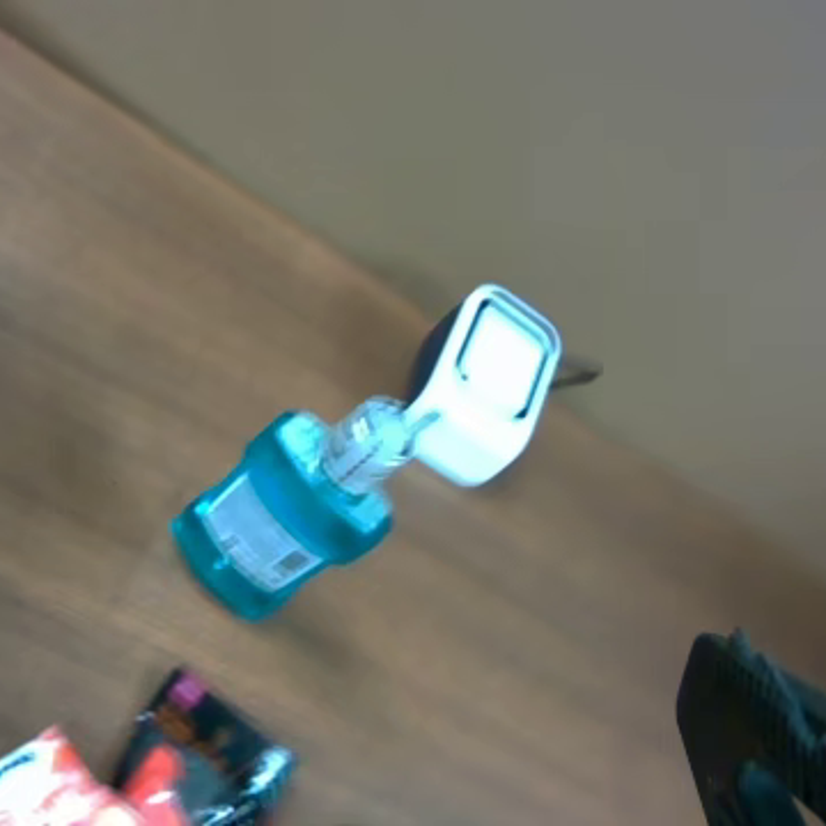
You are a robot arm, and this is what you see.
Let me know the depth of the bottle located at <292, 517>. Give it in mm. Return JSON. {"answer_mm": 355}
How wide must the gripper open to fit around the bottle located at <292, 517> in mm? Return JSON. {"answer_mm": 76}
